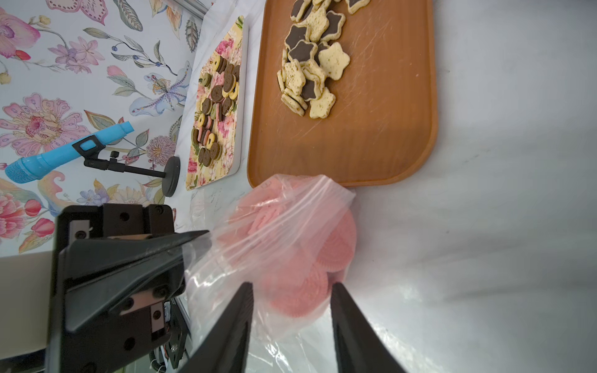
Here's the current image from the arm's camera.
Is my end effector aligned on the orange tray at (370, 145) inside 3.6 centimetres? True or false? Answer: False
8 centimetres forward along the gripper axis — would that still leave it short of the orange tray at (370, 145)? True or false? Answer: True
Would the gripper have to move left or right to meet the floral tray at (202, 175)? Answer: Left
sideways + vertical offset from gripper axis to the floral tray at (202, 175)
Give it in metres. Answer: Left by 0.191 metres / down by 0.102 metres
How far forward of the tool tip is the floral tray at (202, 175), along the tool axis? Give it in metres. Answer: 0.331 metres
